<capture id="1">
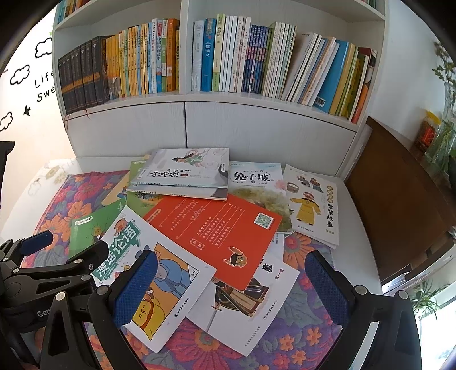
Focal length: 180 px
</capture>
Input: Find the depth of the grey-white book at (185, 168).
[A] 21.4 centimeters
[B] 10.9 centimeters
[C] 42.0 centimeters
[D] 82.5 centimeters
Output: [C]
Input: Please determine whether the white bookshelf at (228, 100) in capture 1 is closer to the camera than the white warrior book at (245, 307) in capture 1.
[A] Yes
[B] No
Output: [B]
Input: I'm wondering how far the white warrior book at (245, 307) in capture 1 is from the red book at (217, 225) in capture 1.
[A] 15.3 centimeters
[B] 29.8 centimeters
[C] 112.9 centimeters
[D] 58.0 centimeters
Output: [A]
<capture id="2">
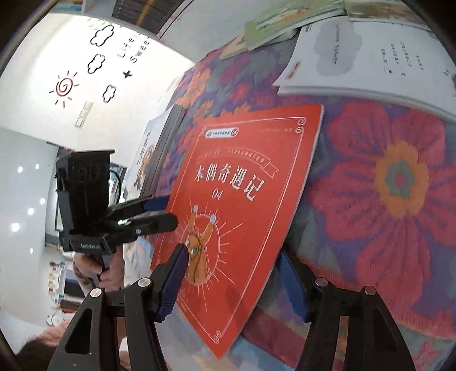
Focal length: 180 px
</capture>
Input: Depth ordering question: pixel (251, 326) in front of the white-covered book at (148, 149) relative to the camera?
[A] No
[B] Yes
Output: [B]
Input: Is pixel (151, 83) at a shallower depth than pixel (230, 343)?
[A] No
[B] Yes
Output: [A]
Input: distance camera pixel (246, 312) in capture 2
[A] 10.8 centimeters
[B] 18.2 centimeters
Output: [A]
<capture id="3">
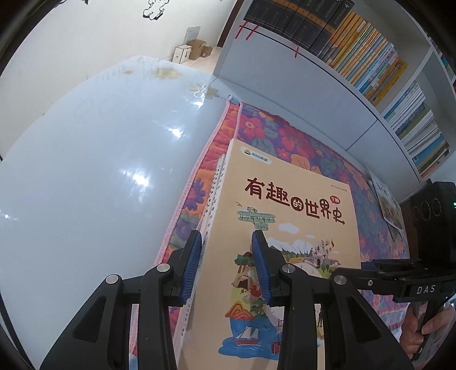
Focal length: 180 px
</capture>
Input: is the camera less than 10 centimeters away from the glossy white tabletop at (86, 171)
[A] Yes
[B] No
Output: [B]
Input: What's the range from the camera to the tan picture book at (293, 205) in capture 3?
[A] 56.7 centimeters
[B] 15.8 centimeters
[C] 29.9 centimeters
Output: [B]
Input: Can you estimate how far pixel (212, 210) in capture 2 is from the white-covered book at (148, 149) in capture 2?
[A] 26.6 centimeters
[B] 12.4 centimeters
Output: [A]
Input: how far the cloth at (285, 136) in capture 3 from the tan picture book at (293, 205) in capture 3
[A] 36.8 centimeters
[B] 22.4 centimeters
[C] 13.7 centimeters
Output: [B]
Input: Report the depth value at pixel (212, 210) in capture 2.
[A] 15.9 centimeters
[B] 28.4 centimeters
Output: [A]
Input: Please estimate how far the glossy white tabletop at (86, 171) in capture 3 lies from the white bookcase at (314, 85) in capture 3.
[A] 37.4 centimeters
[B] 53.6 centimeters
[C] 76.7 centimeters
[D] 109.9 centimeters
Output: [B]
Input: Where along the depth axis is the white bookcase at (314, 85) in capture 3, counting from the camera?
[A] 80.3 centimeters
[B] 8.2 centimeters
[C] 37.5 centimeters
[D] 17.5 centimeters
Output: [C]
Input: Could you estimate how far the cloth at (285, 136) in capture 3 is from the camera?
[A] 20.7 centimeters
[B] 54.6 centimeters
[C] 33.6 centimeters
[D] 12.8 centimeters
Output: [C]
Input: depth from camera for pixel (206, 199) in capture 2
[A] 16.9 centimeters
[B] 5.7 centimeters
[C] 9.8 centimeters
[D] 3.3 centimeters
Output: [A]
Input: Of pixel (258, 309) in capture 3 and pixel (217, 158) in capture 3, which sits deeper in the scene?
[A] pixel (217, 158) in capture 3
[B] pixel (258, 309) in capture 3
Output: [A]
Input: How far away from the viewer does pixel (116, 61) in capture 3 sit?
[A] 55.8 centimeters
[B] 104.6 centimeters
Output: [B]
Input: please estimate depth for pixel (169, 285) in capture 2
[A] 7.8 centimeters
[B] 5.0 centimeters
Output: [A]
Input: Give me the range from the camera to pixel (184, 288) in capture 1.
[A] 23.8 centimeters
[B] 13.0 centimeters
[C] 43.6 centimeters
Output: [A]
